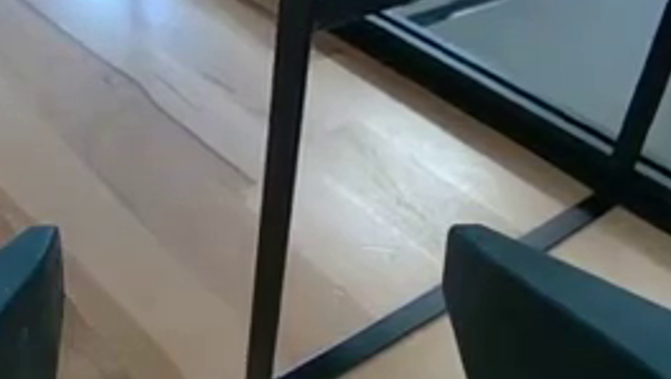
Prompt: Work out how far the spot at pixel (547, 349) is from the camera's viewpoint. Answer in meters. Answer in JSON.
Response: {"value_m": 0.088}

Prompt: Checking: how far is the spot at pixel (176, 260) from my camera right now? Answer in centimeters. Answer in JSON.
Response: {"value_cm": 32.0}

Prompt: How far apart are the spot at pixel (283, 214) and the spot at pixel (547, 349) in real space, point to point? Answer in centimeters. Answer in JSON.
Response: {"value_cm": 13.4}

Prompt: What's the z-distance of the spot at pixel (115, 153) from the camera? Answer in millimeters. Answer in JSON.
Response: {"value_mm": 367}

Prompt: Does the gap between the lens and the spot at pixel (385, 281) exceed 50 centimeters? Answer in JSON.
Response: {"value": false}

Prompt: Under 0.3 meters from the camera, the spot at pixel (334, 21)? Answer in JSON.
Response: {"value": true}

